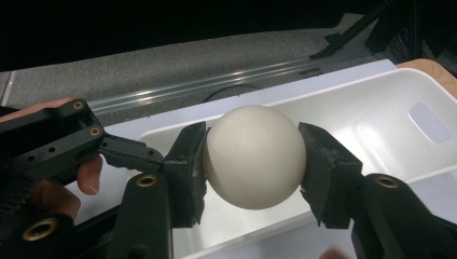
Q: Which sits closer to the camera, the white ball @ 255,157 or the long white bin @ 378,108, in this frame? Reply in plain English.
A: Between the long white bin @ 378,108 and the white ball @ 255,157, the nearer to the camera turns out to be the white ball.
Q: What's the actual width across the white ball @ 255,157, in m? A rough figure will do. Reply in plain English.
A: From the image, the width of the white ball @ 255,157 is estimated at 0.04 meters.
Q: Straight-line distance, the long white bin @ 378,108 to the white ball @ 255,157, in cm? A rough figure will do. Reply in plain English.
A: Measured in 3D, the distance from the long white bin @ 378,108 to the white ball @ 255,157 is 25 centimeters.
